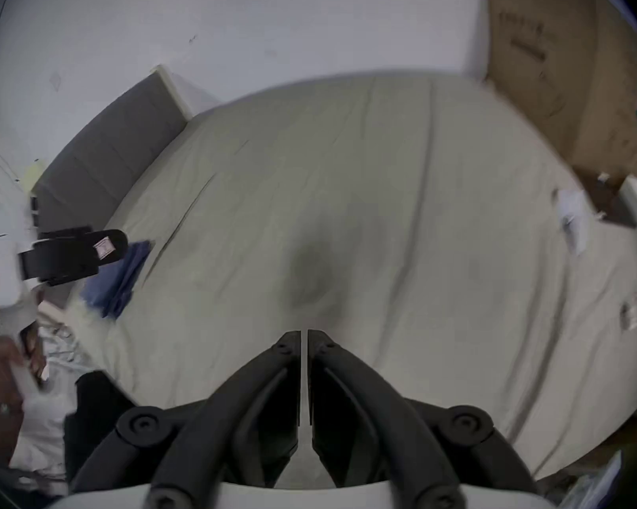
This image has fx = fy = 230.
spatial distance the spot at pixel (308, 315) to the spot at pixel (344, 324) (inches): 1.9
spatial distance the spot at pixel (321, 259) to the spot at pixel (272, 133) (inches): 17.2
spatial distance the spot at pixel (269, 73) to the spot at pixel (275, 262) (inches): 36.9
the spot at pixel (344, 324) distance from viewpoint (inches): 11.0
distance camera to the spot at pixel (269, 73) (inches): 30.5
